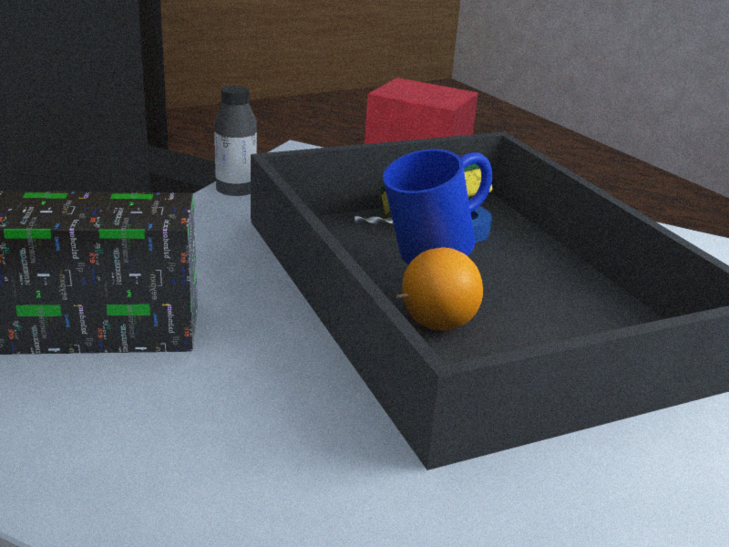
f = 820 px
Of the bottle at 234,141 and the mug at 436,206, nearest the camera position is the mug.
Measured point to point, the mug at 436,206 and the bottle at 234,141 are 30.3 cm apart.
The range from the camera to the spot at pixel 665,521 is 51.3 cm.
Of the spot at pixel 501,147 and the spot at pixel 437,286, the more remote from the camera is the spot at pixel 501,147.
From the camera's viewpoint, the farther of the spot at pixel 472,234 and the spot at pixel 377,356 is the spot at pixel 472,234.
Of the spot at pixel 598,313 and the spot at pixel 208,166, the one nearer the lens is the spot at pixel 598,313.
